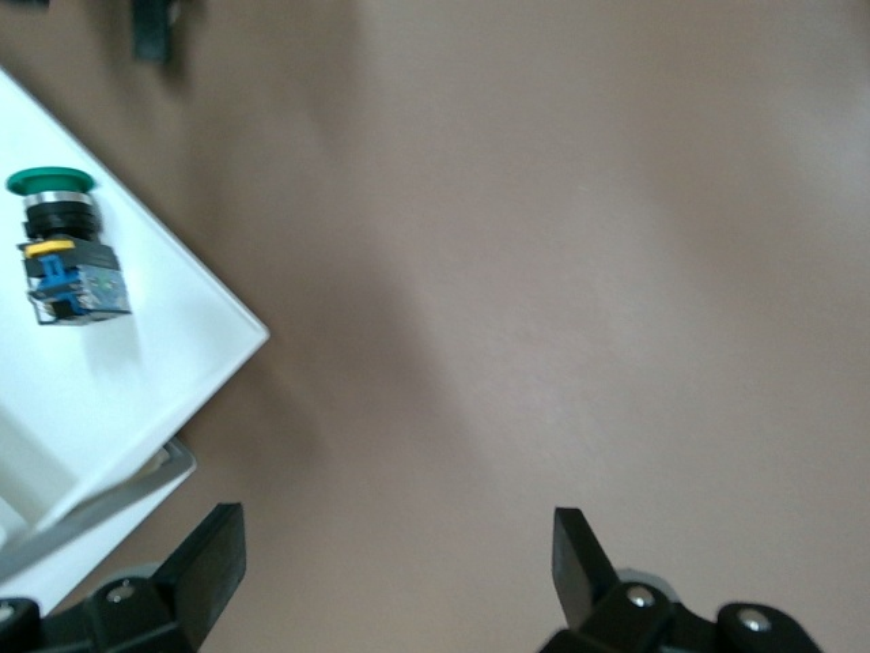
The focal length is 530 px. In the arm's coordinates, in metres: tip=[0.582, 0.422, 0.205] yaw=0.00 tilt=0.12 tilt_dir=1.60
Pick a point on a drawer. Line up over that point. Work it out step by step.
Drawer: at (163, 353)
Where the gripper would land: (421, 415)
Offset right in the image ≈ -0.146 m
Offset up in the image ≈ 0.048 m
Image right, in the arm's axes = (cos(yaw), sin(yaw)) = (cos(0.00), sin(0.00)) = (1.000, 0.000)
Image up, in the arm's axes = (-sin(yaw), cos(yaw)) = (0.000, 1.000)
Move = offset right × image right + offset up × image up = -0.146 × (1.000, 0.000) + 0.048 × (0.000, 1.000) = (-0.146, 0.048) m
Target = tip + move = (0.582, 0.422) + (-0.146, 0.048) = (0.436, 0.470) m
Length of the move = √((-0.146)² + 0.048²) = 0.154 m
Already lined up (within 0.02 m)? 0.154 ≥ 0.02, so no
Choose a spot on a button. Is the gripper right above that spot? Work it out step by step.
Button: at (53, 245)
Where the gripper would land: (421, 415)
Offset right in the image ≈ -0.178 m
Offset up in the image ≈ 0.103 m
Image right, in the arm's axes = (cos(yaw), sin(yaw)) = (cos(0.00), sin(0.00)) = (1.000, 0.000)
Image up, in the arm's axes = (-sin(yaw), cos(yaw)) = (0.000, 1.000)
Move = offset right × image right + offset up × image up = -0.178 × (1.000, 0.000) + 0.103 × (0.000, 1.000) = (-0.178, 0.103) m
Target = tip + move = (0.582, 0.422) + (-0.178, 0.103) = (0.404, 0.525) m
Length of the move = √((-0.178)² + 0.103²) = 0.206 m
Lined up (within 0.02 m)? 0.206 ≥ 0.02, so no
